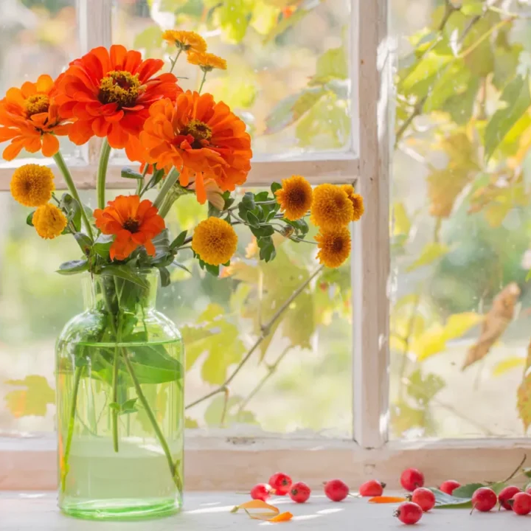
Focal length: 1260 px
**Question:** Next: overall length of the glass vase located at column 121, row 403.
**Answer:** 18.4 centimetres

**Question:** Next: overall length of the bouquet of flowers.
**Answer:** 34.2 centimetres

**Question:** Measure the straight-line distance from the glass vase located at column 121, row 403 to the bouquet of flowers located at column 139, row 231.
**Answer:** 13.6 centimetres

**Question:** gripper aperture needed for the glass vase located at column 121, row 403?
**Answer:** 9.4 centimetres

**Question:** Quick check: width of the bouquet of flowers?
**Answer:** 22.8 centimetres

